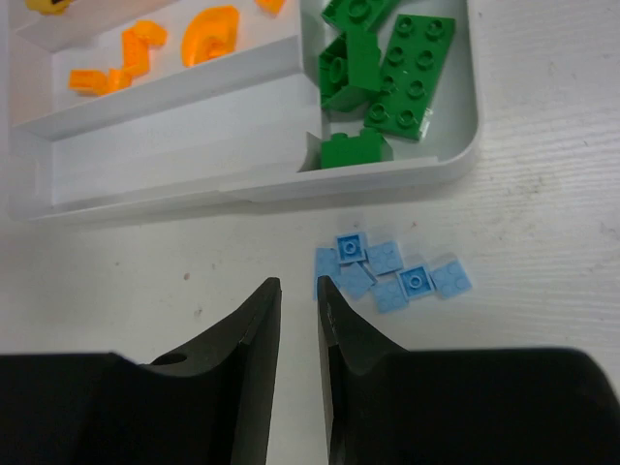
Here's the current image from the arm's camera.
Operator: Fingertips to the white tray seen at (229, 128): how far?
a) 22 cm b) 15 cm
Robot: b
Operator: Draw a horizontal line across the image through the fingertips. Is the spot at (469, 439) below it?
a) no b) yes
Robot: b
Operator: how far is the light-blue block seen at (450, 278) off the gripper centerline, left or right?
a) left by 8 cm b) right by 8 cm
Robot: b
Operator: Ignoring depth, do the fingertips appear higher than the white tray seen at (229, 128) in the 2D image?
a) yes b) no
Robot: b
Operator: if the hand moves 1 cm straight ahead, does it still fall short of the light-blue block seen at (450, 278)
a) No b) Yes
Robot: b
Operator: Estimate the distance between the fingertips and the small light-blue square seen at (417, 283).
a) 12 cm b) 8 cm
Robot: b
